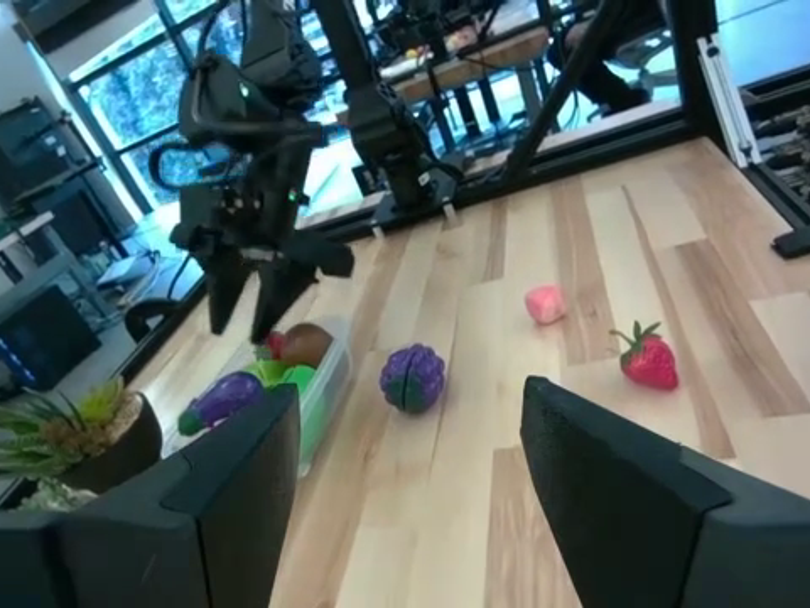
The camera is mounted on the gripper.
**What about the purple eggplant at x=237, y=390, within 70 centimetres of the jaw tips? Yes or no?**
Yes

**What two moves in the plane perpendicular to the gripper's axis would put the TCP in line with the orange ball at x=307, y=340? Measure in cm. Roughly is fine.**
left by 5 and down by 13

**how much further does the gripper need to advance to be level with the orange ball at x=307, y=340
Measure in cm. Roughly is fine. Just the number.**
34

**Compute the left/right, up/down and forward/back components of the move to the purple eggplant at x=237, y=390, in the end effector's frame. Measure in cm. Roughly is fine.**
left by 11, down by 15 and forward by 29

